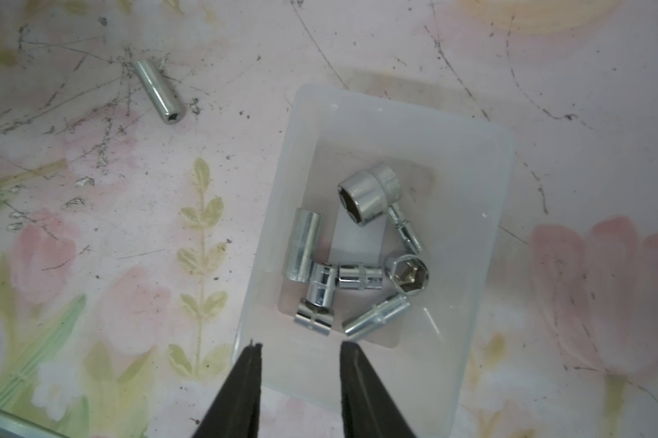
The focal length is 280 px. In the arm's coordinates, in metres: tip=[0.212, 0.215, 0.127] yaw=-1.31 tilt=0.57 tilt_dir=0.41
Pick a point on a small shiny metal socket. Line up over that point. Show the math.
Small shiny metal socket: pixel (161, 95)
Going straight down, the gripper lands at: (313, 294)
Offset right in the image ≈ -0.117 m
Offset up in the image ≈ 0.137 m
Image right, in the arm's axes = (cos(yaw), sin(yaw)) = (cos(-1.31), sin(-1.31)) = (0.258, -0.966)
Image up, in the arm's axes = (-sin(yaw), cos(yaw)) = (0.966, 0.258)
Move = offset right * image right + offset up * image up = -0.117 * (0.258, -0.966) + 0.137 * (0.966, 0.258) = (0.102, 0.148) m
Target = tip + move = (0.212, 0.215) + (0.102, 0.148) = (0.314, 0.363) m
Length of the move = sqrt(0.102^2 + 0.148^2) = 0.180 m
Already lined up (within 0.02 m)? 0.180 >= 0.02, so no
